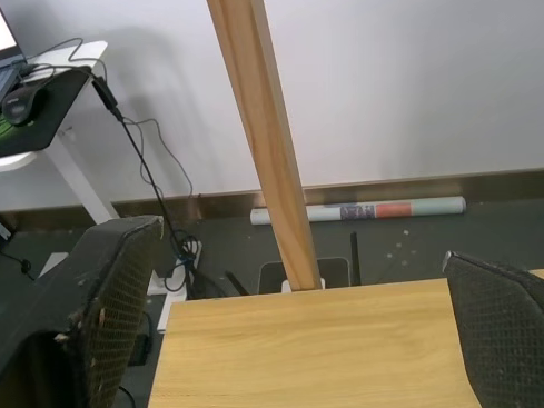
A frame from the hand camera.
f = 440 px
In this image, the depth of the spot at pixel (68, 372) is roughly 63 mm.
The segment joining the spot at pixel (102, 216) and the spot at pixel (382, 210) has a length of 709 mm.
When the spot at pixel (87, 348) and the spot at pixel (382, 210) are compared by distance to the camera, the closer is the spot at pixel (87, 348).
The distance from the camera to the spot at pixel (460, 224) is 1100 mm.
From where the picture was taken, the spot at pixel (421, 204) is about 1142 mm away.
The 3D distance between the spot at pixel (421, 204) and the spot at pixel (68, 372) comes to 1159 mm.
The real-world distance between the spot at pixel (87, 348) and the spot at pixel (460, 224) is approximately 1154 mm.
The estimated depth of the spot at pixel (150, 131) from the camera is 1107 mm.
